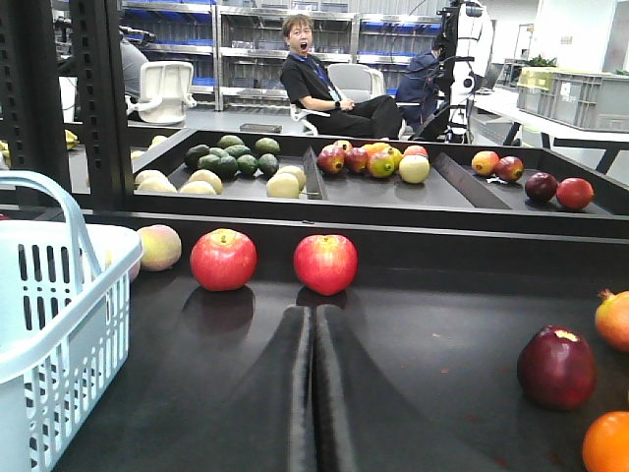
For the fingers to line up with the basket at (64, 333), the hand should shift 0.19m to the left.
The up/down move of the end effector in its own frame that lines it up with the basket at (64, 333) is 0.14m down.
